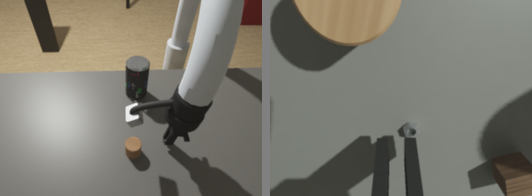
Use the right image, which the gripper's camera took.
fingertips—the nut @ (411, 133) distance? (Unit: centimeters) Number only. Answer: 1.6
